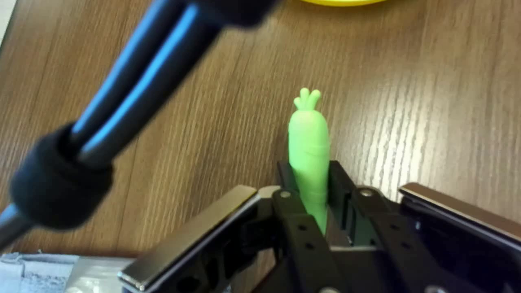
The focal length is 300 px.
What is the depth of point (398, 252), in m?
0.08
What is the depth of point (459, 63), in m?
0.20
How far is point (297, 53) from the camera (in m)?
0.22
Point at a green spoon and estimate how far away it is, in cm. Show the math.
Location: (308, 134)
Opposite edges: (288, 161), (329, 161)
Apparent size = 329 - 288 = 41 px
Real size ~ 2.2 cm
Depth = focal length * real size / apparent size = 300 * 2.2 / 41 = 16.1 cm
